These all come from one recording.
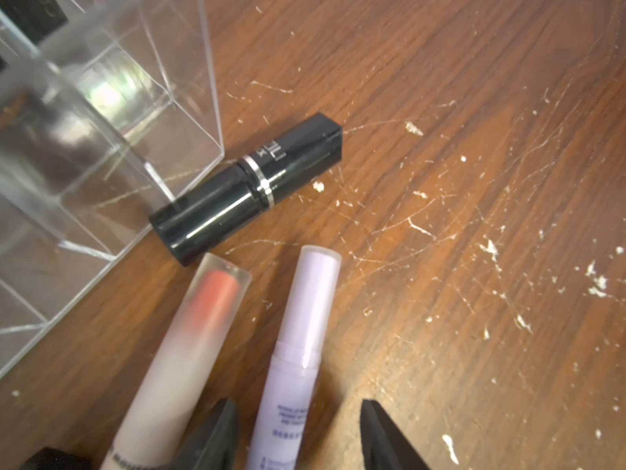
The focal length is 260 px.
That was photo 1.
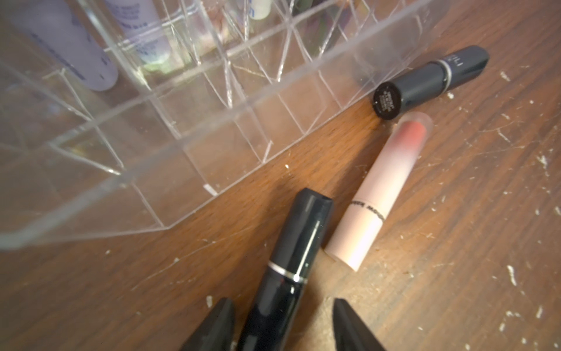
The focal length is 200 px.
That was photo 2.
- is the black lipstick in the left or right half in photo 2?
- right
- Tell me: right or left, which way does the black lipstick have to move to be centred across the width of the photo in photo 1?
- right
